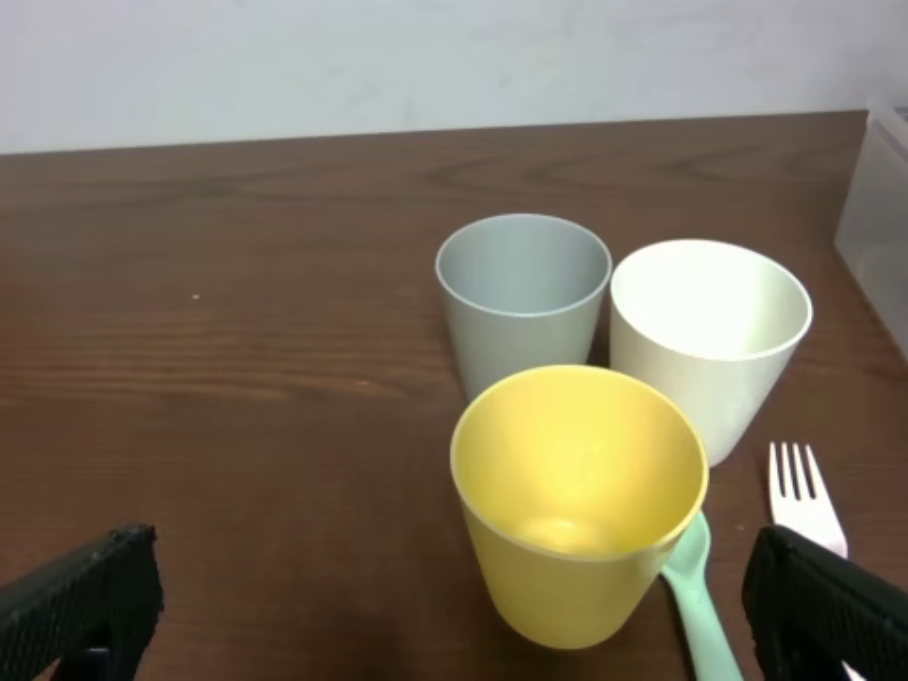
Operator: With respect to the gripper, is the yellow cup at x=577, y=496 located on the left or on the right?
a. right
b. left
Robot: a
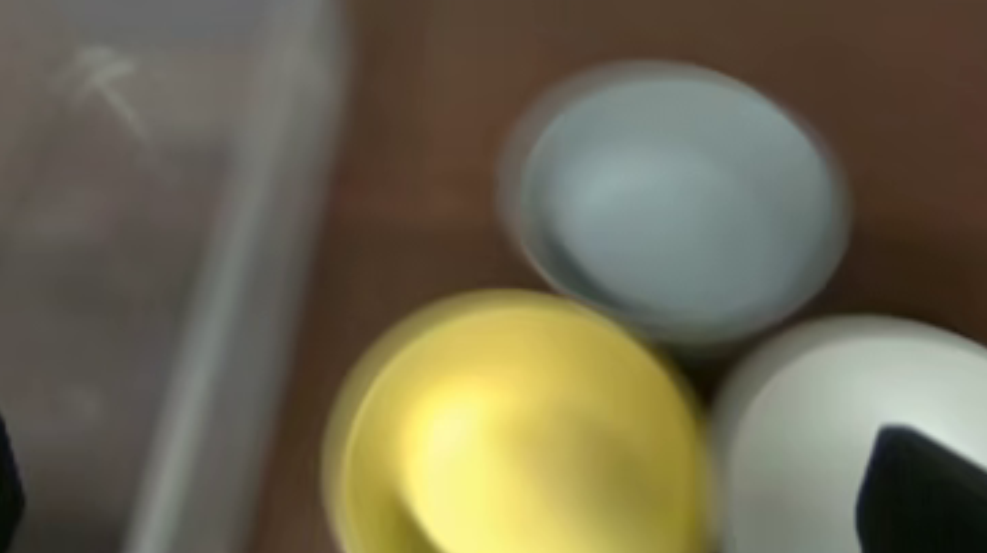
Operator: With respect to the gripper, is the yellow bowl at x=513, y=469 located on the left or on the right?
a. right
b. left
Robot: a
